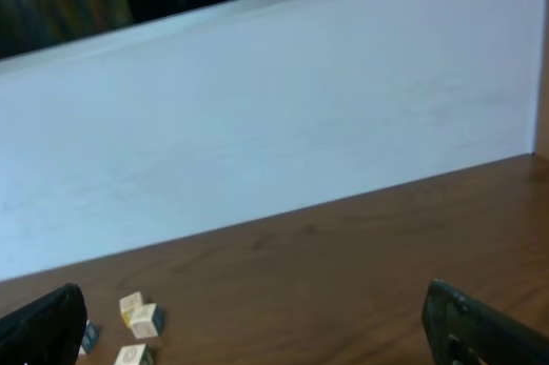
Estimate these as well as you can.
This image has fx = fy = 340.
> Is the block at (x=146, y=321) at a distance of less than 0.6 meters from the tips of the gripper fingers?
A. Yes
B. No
A.
